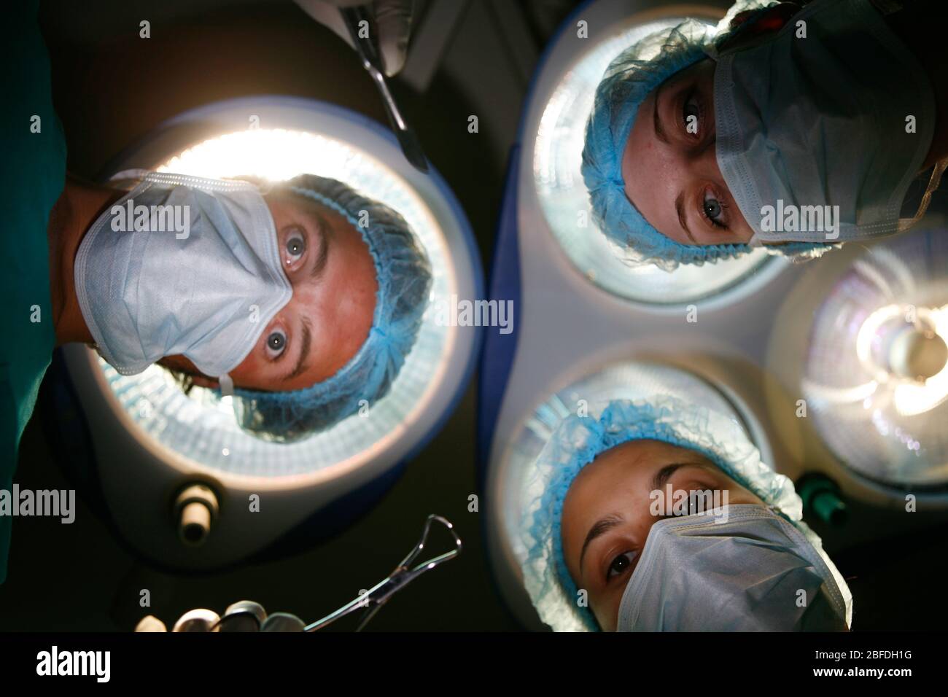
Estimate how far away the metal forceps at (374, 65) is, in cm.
50.5
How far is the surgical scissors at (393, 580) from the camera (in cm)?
50.9
